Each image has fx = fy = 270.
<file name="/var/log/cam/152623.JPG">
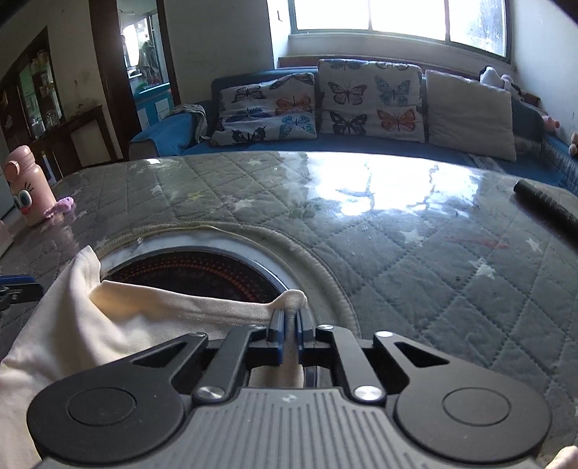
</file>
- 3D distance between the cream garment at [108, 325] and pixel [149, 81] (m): 4.23
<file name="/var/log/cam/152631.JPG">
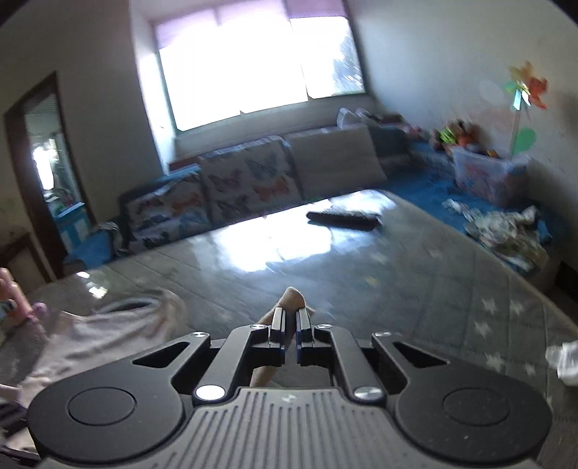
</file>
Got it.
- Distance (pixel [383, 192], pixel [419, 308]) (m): 0.40
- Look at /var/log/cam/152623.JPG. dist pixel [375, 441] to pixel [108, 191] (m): 0.47
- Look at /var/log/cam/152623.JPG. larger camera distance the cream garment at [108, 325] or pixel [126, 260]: pixel [126, 260]
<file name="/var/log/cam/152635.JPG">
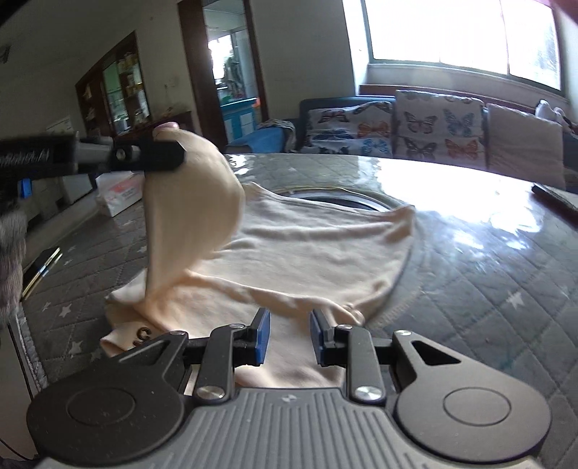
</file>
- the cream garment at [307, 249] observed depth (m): 0.32
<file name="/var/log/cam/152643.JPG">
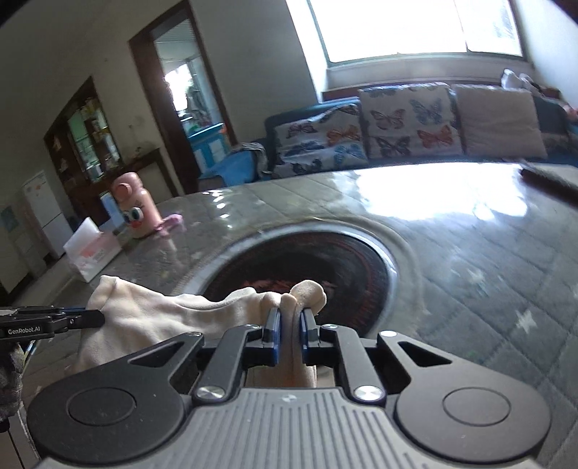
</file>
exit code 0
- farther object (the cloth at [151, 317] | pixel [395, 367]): cloth at [151, 317]
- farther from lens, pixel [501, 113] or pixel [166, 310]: pixel [501, 113]
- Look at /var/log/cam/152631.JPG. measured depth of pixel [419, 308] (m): 0.27
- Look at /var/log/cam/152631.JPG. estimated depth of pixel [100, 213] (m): 1.89
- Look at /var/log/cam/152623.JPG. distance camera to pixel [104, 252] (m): 0.24
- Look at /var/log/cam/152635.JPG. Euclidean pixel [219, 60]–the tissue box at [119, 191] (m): 3.99
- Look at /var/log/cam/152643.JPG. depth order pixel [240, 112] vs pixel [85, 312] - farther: pixel [240, 112]
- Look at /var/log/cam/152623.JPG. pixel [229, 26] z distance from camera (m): 1.32
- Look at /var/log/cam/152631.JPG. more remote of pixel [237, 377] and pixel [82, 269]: pixel [82, 269]
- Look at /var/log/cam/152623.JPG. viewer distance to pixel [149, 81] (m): 2.94
